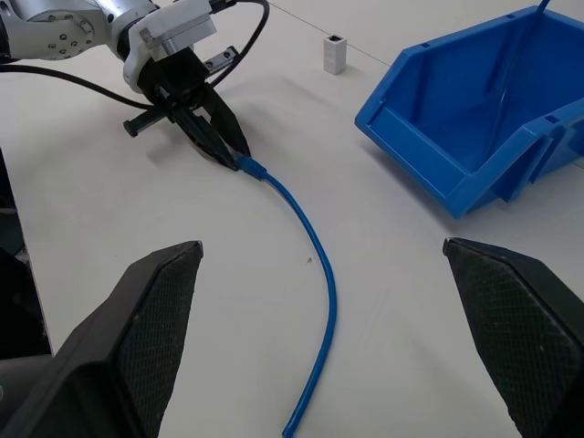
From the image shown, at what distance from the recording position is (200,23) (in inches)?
9.87

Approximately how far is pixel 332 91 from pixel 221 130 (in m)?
0.130

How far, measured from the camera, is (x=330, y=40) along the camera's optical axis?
373 mm

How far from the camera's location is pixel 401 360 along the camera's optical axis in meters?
0.202

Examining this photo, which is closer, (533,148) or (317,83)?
(533,148)

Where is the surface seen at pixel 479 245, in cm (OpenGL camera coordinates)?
(4.7, -0.6, -8.9)

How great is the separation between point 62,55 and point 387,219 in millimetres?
310

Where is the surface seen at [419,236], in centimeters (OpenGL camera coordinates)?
(9.2, -1.2, -25.5)

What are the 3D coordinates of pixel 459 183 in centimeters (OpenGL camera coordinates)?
(10.5, 2.3, -22.2)

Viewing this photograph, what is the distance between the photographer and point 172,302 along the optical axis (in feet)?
0.259

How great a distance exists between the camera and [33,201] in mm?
313

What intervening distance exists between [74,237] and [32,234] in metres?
0.038

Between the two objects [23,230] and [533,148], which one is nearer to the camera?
[533,148]

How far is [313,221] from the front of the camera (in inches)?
10.76

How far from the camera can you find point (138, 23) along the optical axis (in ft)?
0.785

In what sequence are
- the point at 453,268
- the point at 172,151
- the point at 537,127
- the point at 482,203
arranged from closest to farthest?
the point at 453,268 < the point at 537,127 < the point at 482,203 < the point at 172,151

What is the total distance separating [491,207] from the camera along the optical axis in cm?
26.0

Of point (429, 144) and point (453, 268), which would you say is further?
point (429, 144)

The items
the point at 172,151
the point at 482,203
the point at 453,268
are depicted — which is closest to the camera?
the point at 453,268

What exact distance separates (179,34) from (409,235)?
0.702 feet

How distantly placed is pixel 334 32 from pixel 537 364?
0.461 meters

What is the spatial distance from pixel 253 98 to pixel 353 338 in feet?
0.873

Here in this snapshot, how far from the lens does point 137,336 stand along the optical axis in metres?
0.063
